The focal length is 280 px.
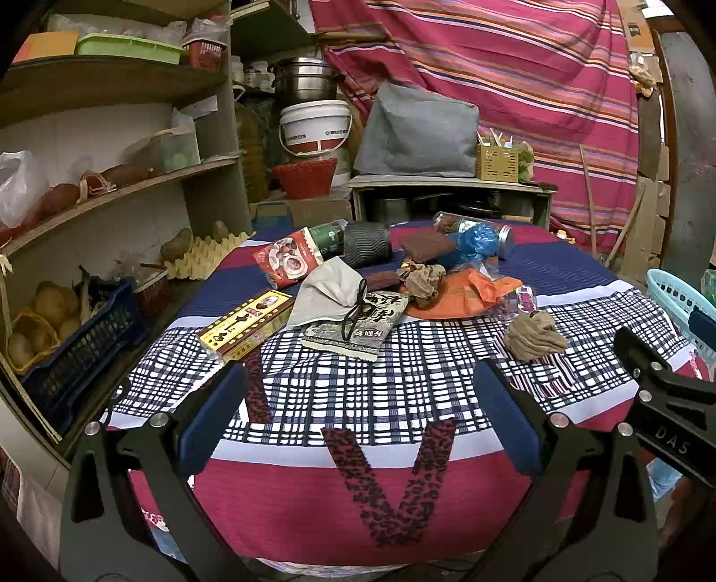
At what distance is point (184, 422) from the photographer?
2.50 inches

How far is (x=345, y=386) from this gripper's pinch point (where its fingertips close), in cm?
11.1

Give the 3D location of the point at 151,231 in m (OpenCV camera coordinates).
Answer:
(-0.659, -0.172, 0.690)

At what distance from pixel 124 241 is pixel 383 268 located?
0.738m

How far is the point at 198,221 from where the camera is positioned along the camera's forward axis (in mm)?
878

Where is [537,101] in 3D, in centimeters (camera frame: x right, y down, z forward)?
(89.4, -91.5, 93.0)

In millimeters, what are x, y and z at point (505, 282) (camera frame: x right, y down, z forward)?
(166, -4, 281)

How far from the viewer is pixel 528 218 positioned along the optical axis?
0.779 m

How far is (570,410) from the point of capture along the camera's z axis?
0.527 ft

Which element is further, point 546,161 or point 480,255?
point 546,161

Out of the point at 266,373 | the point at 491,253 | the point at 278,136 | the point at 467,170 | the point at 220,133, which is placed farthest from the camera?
the point at 278,136

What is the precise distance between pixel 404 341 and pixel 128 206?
0.840 meters

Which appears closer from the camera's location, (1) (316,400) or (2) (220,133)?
(1) (316,400)

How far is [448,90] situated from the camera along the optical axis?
0.997 meters

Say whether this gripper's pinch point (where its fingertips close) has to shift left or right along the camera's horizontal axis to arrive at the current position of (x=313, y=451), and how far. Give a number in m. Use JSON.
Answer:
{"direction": "left", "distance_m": 0.032}

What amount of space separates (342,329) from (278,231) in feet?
1.329

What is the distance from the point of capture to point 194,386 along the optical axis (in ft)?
0.751

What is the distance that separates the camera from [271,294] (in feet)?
1.120

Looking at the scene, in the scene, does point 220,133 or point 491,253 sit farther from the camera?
point 220,133

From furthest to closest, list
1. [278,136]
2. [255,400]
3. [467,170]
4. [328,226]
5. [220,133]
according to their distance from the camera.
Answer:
[278,136] → [467,170] → [220,133] → [328,226] → [255,400]

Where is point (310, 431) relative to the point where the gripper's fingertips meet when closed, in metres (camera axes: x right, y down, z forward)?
(-0.036, 0.077, 0.059)

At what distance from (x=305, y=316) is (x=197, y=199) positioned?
2.703 ft

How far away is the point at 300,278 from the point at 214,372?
202 millimetres

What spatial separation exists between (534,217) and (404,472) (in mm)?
1069

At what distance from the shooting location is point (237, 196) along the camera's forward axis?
0.818 meters

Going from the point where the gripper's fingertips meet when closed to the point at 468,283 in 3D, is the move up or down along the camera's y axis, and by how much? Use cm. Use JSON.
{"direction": "up", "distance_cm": 3.7}

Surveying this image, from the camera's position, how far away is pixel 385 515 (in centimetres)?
12.3
